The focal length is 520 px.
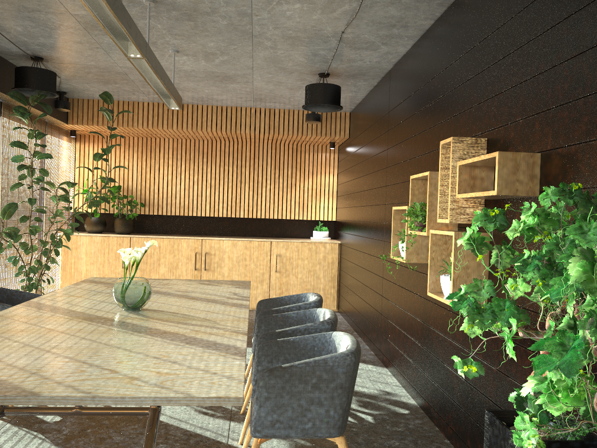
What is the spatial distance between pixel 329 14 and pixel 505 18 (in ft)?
5.75

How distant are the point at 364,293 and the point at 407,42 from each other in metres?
3.42

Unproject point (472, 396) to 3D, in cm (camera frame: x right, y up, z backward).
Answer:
(121, -120, -366)

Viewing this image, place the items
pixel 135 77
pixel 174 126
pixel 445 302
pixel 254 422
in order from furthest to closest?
pixel 174 126 > pixel 135 77 > pixel 445 302 > pixel 254 422

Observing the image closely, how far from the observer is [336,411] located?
303 cm

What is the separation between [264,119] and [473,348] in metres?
6.60

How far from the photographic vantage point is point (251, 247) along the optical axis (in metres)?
9.34

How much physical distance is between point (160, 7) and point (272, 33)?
111cm

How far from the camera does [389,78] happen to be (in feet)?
20.6

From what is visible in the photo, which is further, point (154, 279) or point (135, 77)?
point (135, 77)

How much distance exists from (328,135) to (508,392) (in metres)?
6.31

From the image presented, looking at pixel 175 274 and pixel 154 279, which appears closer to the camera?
pixel 154 279

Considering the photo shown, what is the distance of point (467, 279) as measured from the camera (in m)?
3.46

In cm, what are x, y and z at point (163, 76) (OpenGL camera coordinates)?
(-124, 135, -482)

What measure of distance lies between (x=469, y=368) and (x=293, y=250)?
744 centimetres

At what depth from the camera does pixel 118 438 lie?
3915 mm

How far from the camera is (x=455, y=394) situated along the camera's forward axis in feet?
13.0

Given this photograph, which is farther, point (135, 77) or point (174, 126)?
point (174, 126)

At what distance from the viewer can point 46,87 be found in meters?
6.19

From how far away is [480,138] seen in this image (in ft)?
11.7

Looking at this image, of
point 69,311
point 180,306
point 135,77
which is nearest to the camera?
point 69,311

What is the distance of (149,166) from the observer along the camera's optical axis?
977 centimetres

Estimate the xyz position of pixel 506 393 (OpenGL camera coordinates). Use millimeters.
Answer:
(1258, -1029, -3176)
